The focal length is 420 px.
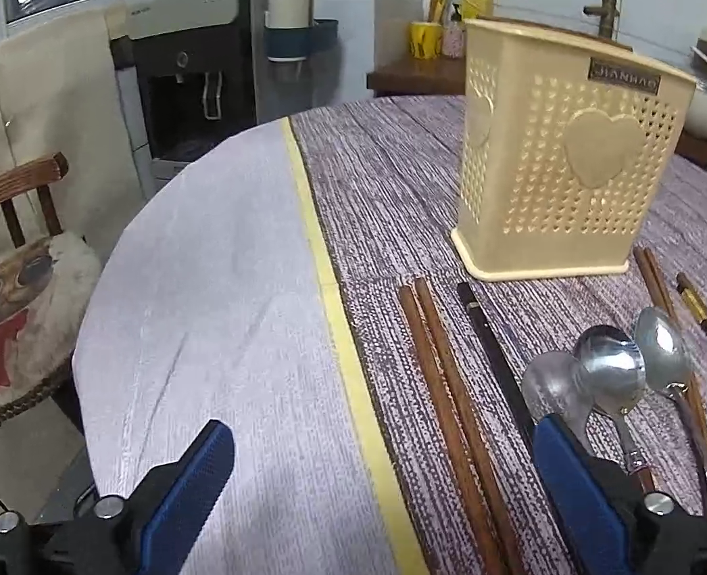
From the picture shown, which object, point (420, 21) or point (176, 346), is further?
point (420, 21)

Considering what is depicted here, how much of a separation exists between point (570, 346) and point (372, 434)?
0.12 m

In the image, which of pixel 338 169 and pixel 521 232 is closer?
pixel 521 232

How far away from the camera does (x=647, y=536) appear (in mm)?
54

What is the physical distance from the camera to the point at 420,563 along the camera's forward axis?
12.9 centimetres

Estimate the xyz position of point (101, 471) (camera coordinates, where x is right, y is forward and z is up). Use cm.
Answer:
(-12.2, 15.7, -8.5)

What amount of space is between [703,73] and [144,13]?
1281 millimetres

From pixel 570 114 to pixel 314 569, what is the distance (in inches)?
9.47

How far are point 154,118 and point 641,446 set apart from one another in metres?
1.02

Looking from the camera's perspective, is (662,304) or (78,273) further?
(78,273)

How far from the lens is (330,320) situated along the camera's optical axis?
231 millimetres

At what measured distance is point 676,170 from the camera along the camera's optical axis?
440 mm

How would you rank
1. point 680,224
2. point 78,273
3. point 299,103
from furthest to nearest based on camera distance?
point 299,103 → point 78,273 → point 680,224

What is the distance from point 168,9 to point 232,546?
34.76 inches

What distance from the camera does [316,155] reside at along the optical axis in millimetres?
405

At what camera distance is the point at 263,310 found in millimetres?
239

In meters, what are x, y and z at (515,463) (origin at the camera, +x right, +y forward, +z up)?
(0.070, 0.159, -0.076)

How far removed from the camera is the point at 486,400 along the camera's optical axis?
7.34 inches

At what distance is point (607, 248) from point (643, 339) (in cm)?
8.2

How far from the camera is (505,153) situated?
200mm

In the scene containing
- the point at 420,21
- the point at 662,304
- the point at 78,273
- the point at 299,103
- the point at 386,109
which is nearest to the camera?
the point at 662,304

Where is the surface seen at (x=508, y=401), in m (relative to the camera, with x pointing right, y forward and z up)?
(0.074, 0.184, -0.055)

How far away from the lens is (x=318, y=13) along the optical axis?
0.82 meters
